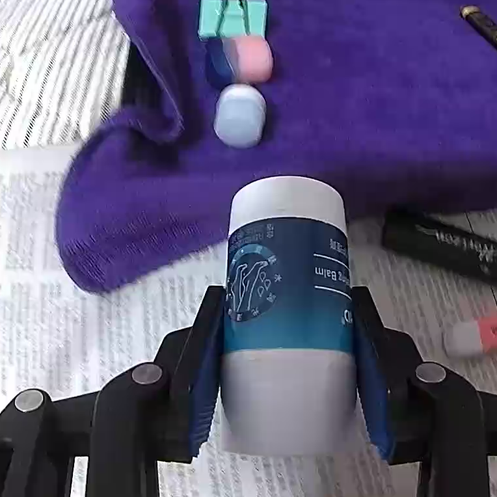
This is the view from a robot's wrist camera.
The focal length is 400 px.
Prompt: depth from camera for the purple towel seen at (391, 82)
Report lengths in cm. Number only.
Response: 23.8

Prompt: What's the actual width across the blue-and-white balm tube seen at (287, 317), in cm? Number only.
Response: 3.4

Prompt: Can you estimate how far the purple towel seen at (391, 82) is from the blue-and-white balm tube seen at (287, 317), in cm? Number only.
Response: 18.9

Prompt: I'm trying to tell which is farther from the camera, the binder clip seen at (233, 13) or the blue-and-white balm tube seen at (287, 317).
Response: binder clip

